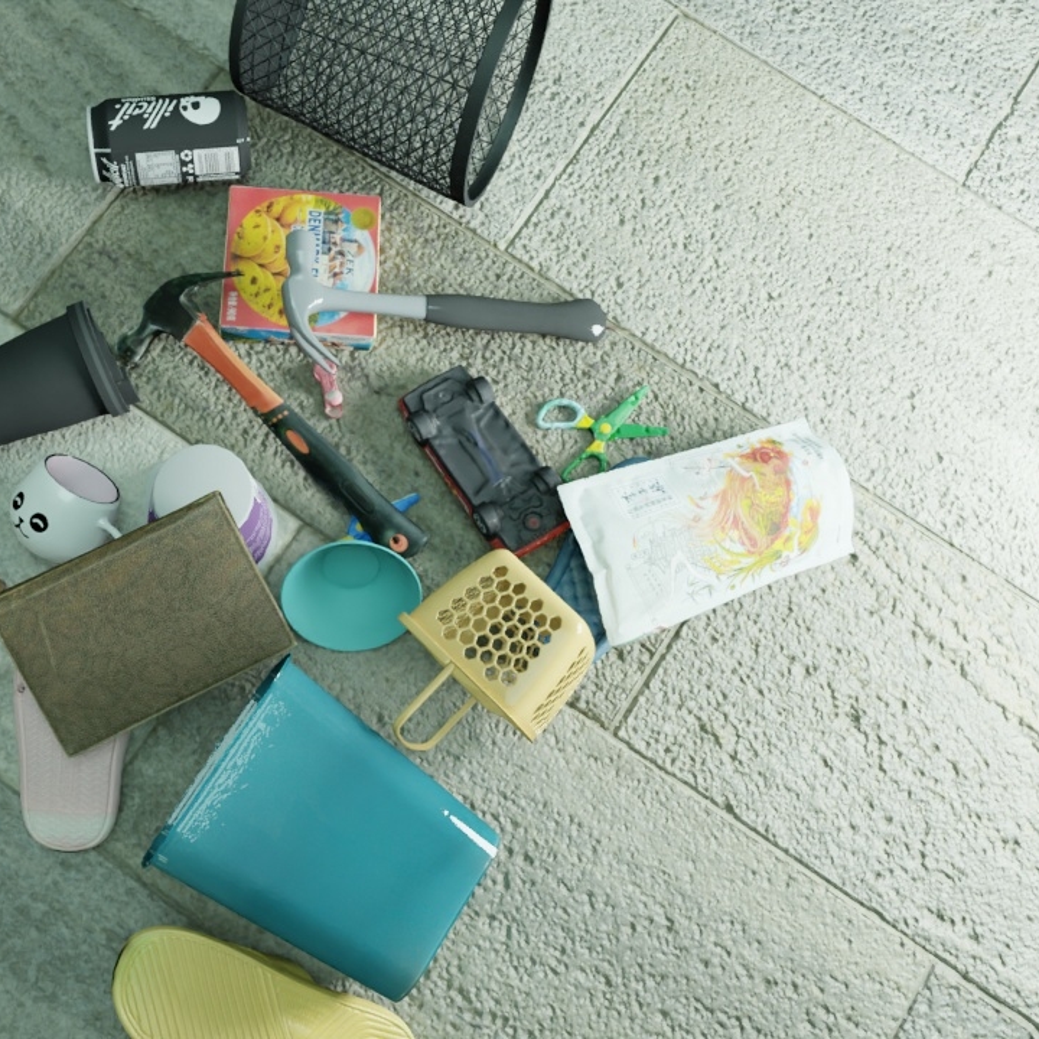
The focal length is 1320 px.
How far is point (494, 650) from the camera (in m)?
1.010
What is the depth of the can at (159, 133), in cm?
124.2
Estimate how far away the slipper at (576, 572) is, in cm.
117.9
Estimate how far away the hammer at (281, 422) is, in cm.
118.4
